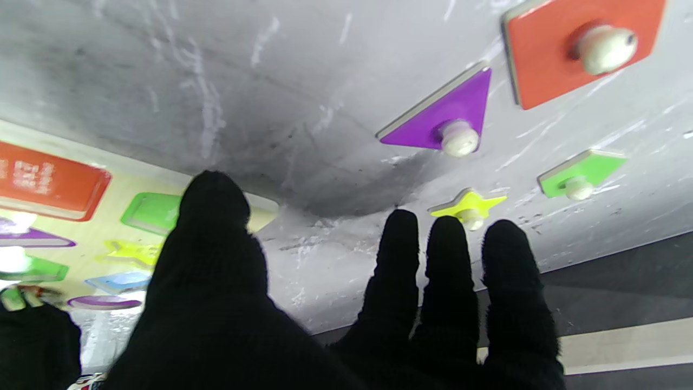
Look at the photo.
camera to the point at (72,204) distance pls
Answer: 12.0 centimeters
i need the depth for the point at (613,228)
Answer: 24.8 centimeters
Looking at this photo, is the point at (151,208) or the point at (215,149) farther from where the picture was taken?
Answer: the point at (151,208)
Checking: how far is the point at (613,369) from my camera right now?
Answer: 30.8 centimeters
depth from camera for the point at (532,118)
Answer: 11.8 centimeters
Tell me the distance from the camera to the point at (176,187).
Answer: 12.2 centimeters
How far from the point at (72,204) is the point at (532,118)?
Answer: 19.0 centimeters
